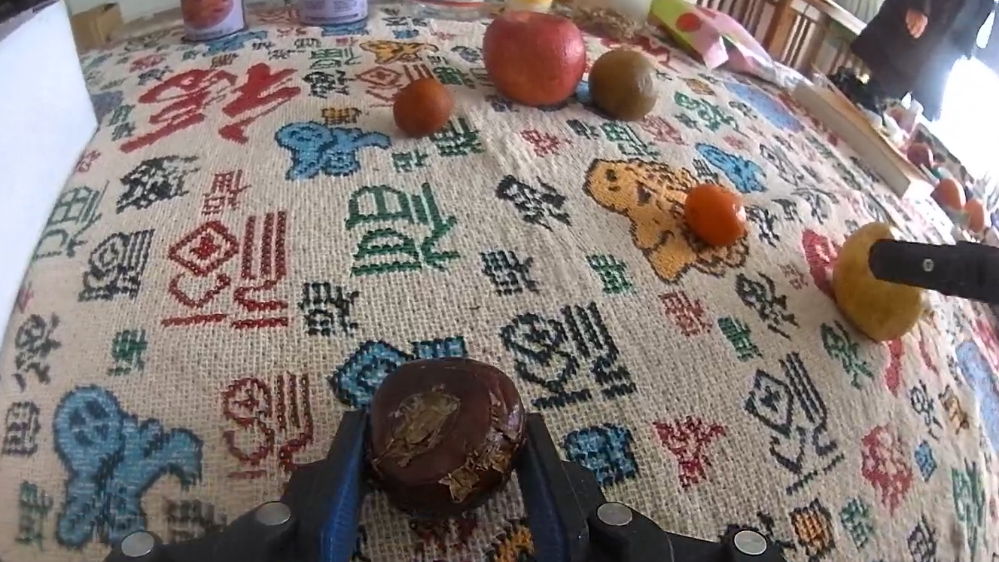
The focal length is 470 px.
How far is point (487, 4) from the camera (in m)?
0.38
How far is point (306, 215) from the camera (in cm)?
18.8
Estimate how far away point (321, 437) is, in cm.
13.0
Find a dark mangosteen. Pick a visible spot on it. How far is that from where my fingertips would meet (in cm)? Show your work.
Where the fingertips would meet: at (438, 427), depth ≈ 13.1 cm
Dark mangosteen: at (446, 435), depth ≈ 10.3 cm
Ahead = object depth − fingertip depth = 10.3 − 13.1 = -2.8 cm
Right of the fingertips ≈ 0.2 cm
Down from the fingertips ≈ -0.5 cm
Distance = √(ahead² + right² + down²) = √((-2.8)² + 0.2² + (-0.5)²) = 2.9 cm
